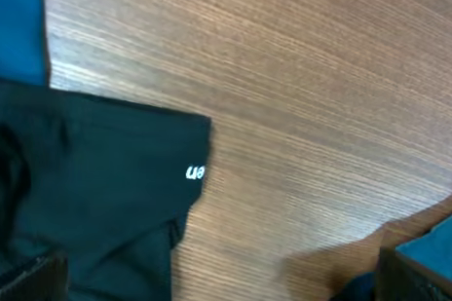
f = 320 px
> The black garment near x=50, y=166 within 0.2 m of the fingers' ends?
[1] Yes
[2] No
1
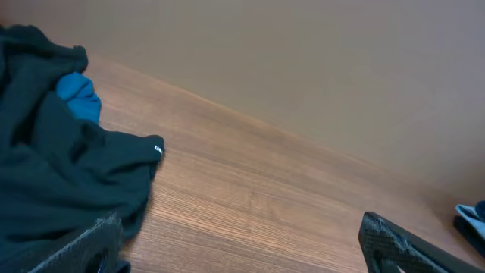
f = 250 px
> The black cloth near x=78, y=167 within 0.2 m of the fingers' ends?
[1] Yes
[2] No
2
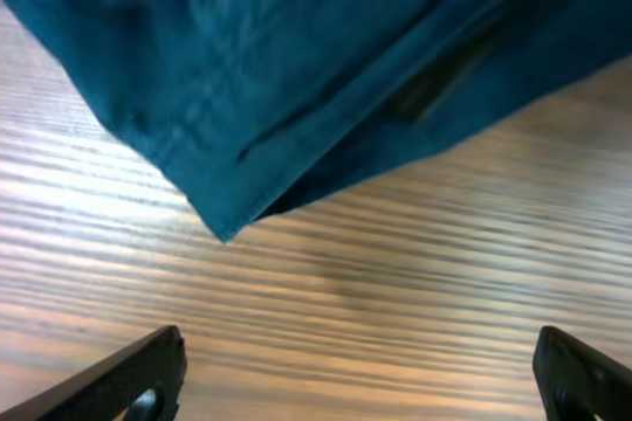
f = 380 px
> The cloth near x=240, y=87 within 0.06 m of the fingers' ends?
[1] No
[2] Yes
1
